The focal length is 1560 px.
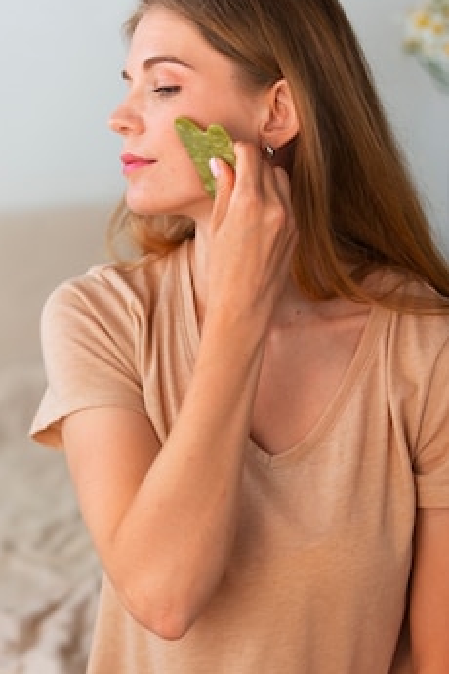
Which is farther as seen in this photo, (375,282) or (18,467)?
(18,467)

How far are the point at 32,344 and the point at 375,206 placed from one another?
1610 mm

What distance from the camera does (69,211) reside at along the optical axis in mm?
3156

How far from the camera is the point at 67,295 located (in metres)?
1.51

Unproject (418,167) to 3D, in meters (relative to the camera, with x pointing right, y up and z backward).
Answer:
(0.42, 0.36, -3.34)

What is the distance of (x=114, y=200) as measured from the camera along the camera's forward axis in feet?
10.8

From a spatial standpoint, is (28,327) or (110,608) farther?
(28,327)

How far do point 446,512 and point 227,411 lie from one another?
0.23 meters

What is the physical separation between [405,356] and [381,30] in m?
2.01

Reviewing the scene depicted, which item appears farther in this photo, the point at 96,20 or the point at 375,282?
the point at 96,20

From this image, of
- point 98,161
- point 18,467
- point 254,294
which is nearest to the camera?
point 254,294

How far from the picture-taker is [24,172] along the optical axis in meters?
3.26

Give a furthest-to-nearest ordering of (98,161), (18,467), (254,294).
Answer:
(98,161) → (18,467) → (254,294)

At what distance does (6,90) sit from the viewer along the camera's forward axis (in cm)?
322

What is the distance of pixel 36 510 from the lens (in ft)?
8.59

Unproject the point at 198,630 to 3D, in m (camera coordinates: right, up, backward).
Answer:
(-0.02, -0.26, -1.37)

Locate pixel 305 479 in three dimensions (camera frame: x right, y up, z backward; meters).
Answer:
(0.07, -0.13, -1.39)

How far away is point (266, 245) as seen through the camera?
1.36 m

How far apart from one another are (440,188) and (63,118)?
2.76 feet

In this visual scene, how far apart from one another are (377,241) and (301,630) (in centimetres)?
40

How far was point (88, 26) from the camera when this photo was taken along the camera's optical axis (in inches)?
126

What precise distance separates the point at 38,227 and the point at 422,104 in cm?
89

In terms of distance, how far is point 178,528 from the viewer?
1304 millimetres
